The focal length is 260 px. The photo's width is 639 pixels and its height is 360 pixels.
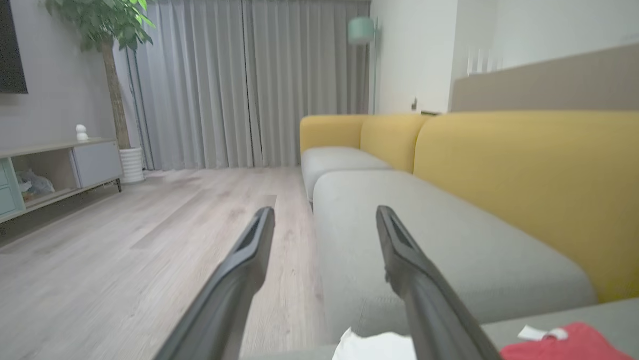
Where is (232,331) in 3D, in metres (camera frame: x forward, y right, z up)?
(0.062, -0.021, -0.037)

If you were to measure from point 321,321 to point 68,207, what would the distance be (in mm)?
2286

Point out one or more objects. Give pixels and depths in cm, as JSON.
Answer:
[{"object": "potted plant", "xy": [113, 77], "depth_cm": 253.6}, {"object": "low cabinet", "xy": [35, 171], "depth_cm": 185.1}]

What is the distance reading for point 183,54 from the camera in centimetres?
319.1

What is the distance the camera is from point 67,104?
88.08 inches

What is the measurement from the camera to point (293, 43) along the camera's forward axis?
3.299 meters

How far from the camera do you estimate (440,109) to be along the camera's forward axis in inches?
71.26

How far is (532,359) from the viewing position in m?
0.268

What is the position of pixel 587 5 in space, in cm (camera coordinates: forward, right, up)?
(107.6, 117.3, 76.9)

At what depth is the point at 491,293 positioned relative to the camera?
1.584 ft

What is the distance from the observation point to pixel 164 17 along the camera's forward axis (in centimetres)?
308.6

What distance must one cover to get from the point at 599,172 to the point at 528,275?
314 millimetres

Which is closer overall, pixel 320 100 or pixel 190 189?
pixel 190 189

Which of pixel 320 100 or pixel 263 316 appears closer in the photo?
pixel 263 316

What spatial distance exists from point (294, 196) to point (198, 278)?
1.198 metres

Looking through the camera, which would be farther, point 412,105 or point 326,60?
point 326,60

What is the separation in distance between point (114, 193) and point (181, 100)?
1441 millimetres

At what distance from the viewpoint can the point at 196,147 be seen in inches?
134.90
